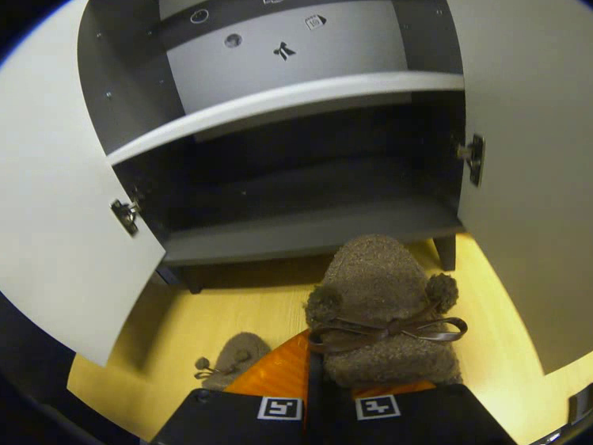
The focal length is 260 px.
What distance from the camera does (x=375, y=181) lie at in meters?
0.413

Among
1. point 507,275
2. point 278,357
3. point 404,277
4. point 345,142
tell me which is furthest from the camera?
point 345,142

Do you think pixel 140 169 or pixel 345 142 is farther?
pixel 345 142

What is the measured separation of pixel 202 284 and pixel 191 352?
0.170 m

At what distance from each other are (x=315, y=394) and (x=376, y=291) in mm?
78

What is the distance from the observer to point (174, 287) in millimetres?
499

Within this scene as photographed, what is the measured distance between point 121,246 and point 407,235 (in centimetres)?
38.6

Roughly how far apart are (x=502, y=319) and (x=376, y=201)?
0.923ft

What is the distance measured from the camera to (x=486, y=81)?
5.50 inches

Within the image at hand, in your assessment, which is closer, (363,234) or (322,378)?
(322,378)

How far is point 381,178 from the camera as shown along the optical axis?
41.6cm

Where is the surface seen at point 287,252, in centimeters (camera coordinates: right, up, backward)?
(-1.2, -4.3, -32.4)

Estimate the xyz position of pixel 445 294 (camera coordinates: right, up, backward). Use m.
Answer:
(0.074, -0.042, -0.108)

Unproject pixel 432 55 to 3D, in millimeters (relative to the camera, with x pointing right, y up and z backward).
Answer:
(191, 281, -255)

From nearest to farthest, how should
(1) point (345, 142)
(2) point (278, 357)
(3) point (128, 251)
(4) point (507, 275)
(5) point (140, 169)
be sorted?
1. (2) point (278, 357)
2. (4) point (507, 275)
3. (3) point (128, 251)
4. (5) point (140, 169)
5. (1) point (345, 142)

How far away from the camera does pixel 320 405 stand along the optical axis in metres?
0.065

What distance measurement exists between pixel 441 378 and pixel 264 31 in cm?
60.8

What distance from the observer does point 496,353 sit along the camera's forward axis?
0.209 meters

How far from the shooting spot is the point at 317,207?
38.8 centimetres

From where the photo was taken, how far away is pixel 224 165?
1.890 feet

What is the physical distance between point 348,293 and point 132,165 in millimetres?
379

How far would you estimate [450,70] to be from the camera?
0.728 feet

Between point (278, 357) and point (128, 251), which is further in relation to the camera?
point (128, 251)
